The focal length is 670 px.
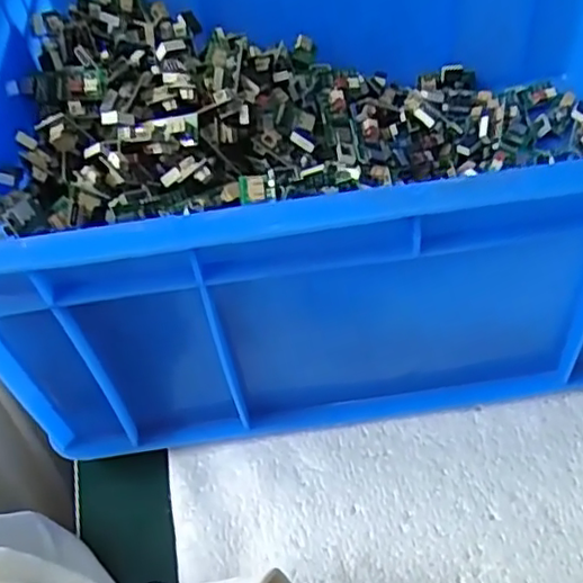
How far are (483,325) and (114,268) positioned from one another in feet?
0.505

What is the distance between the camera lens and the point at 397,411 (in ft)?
0.995

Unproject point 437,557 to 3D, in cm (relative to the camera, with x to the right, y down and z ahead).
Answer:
(6.1, 11.2, 26.3)

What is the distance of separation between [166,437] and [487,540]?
0.492 ft

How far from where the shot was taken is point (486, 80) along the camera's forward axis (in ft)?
1.533

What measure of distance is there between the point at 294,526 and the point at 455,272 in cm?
12.5

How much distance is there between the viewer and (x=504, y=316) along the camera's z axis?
0.930ft

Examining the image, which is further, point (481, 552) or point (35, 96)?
point (35, 96)

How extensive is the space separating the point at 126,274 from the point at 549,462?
194 mm

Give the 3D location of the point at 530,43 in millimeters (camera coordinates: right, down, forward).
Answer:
(151, -150, 448)

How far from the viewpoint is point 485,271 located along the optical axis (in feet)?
0.849

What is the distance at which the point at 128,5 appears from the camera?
0.393 metres

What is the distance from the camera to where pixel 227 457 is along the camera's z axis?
30.4 centimetres

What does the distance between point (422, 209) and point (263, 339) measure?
9.6 centimetres

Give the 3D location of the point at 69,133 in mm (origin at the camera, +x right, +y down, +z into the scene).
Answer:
(-87, -59, 288)

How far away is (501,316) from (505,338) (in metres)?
0.017

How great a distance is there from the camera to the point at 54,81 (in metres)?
0.337

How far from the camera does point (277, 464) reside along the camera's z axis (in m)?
0.298

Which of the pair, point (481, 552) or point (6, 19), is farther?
point (6, 19)

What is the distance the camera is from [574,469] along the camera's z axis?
0.281 m
